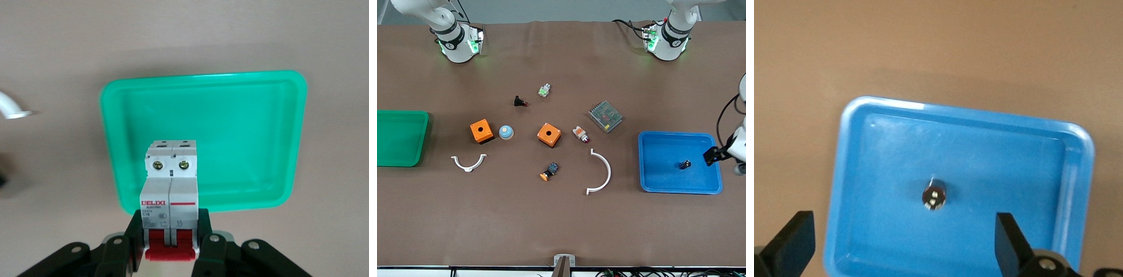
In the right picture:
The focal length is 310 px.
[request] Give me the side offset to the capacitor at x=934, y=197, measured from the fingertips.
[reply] 0.9in right
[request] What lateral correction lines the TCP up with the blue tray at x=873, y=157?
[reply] 2.5in left
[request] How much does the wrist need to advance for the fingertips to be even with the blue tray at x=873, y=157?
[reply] 11.0in
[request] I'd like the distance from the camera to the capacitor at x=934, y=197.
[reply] 15.4in
